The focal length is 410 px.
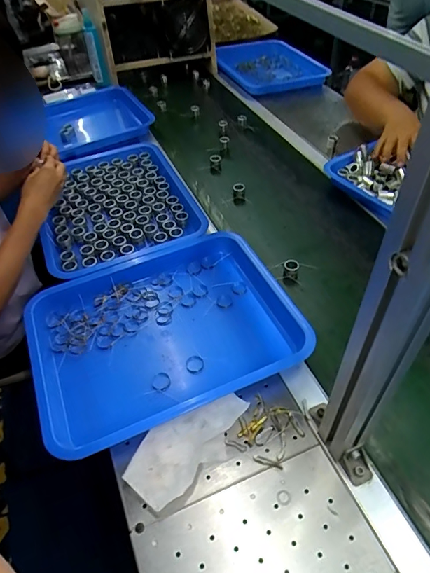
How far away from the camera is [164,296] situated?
0.670 metres

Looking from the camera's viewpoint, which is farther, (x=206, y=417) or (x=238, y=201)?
(x=238, y=201)

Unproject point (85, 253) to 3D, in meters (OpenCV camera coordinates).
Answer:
(-0.229, -0.059, 0.719)

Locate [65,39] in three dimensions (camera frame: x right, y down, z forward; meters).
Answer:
(-0.509, -0.840, 1.387)

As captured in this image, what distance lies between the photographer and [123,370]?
22.97 inches

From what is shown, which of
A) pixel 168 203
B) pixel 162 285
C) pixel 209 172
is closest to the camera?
pixel 162 285

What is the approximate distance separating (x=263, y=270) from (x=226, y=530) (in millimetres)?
374

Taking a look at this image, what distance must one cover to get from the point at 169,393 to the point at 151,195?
43.1cm

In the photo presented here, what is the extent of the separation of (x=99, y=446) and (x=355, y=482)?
30.4cm

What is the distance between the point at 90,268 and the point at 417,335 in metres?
0.516

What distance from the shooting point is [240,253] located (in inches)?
28.09

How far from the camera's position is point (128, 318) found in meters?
0.644

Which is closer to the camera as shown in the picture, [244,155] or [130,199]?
[130,199]

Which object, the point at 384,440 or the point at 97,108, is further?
the point at 97,108

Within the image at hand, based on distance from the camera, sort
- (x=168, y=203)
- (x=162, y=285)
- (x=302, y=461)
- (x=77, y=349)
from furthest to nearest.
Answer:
(x=168, y=203), (x=162, y=285), (x=77, y=349), (x=302, y=461)

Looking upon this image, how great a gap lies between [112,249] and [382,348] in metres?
0.521

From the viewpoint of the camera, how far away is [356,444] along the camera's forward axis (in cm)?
46.7

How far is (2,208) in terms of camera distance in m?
0.939

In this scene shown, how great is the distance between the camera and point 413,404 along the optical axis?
53.4 centimetres

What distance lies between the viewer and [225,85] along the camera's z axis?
1210 millimetres

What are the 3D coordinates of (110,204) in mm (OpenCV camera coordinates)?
(-208, -162, 810)

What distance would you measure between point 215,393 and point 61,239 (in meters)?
0.423

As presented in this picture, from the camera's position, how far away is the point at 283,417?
53.0 cm
